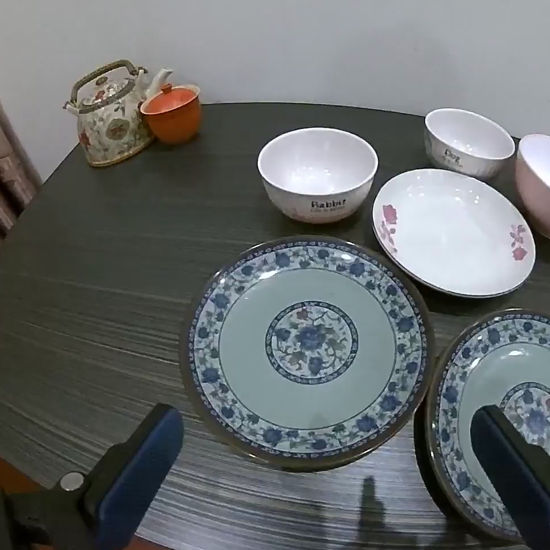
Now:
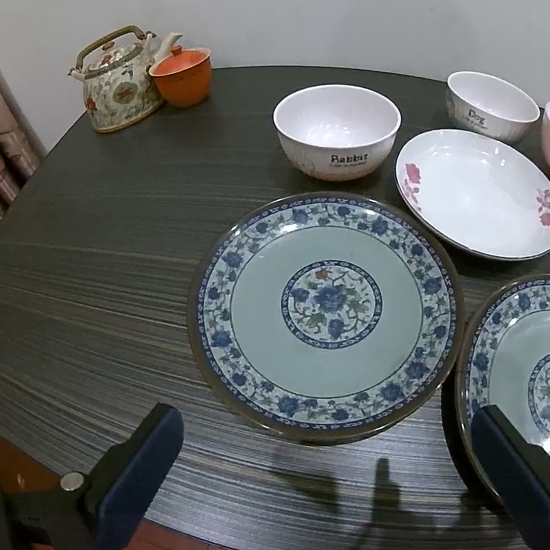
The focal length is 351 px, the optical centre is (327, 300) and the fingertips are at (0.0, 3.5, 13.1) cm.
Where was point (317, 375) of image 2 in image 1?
[299, 408]
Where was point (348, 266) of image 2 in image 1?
[327, 307]
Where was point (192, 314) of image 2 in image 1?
[184, 352]
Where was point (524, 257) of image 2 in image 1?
[494, 294]
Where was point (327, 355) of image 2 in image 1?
[307, 390]
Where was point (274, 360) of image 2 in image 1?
[259, 394]
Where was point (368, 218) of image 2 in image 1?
[346, 260]
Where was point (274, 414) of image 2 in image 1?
[260, 444]
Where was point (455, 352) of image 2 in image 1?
[425, 386]
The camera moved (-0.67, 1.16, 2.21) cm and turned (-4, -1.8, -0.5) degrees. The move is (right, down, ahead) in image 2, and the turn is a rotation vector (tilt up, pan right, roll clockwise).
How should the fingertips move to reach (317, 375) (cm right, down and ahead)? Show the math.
In image 1: (299, 408)
Lens distortion: small
With the camera's turn undone = (299, 408) rotated by (4, 1.8, 0.5) degrees = (310, 381)
Parallax in x = 310 - 317 = -7 px, too small to triangulate
Depth: about 22.9 cm
Right of the camera = (x - centre x) * depth / focal length = (317 - 327) * 22.9 / 351 = -0.7 cm
Down from the camera = (y - centre y) * depth / focal length = (375 - 300) * 22.9 / 351 = 4.9 cm
Offset = (right, down, depth) - fingertips = (-0.7, 4.9, 22.9) - (0.0, 3.5, 13.1) = (-0.7, 1.4, 9.8) cm
Would the fingertips close on that exact spot? no
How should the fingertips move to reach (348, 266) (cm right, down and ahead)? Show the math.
In image 1: (327, 307)
Lens distortion: small
With the camera's turn undone = (327, 307) rotated by (4, 1.8, 0.5) degrees = (338, 283)
Parallax in y = 283 - 266 = 17 px
Pixels from centre = 283 - 300 = -17 px
Depth = (focal length * move down - pixels from centre * move ahead) / parallax = (351 * 1.16 - (-17) * 2.21) / 17 = (407.16 - (-37.57)) / 17 = 444.73 / 17 = 26.2 cm
Right of the camera = (x - centre x) * depth / focal length = (348 - 327) * 26.2 / 351 = 1.6 cm
Down from the camera = (y - centre y) * depth / focal length = (266 - 300) * 26.2 / 351 = -2.5 cm
Offset = (right, down, depth) - fingertips = (1.6, -2.5, 26.2) - (0.0, 3.5, 13.1) = (1.6, -6.0, 13.1) cm
Would the fingertips close on that exact spot? no
